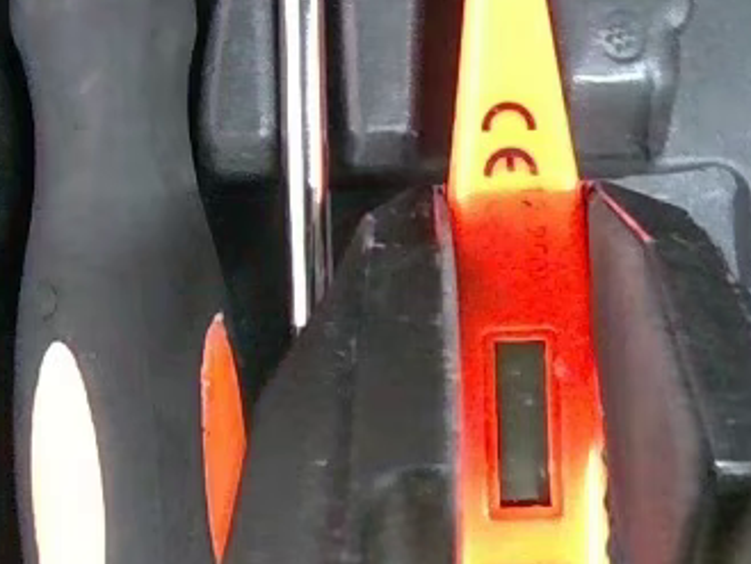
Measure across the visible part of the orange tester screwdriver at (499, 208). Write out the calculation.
Physical size ≈ 1.4 cm
Opposite edges: (448, 209), (585, 207)
Size in the image = sqrt((585 - 448)^2 + (209 - 207)^2) = 137 px
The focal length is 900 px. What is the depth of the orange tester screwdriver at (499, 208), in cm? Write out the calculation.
Depth = focal length * physical size / size in the image = 900 * 1.4 / 137 = 9.2 cm
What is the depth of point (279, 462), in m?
0.060
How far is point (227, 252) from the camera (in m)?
0.103
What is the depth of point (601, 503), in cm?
9.3
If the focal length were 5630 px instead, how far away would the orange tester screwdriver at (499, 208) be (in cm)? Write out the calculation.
Depth = focal length * physical size / size in the image = 5630 * 1.4 / 137 = 57.5 cm
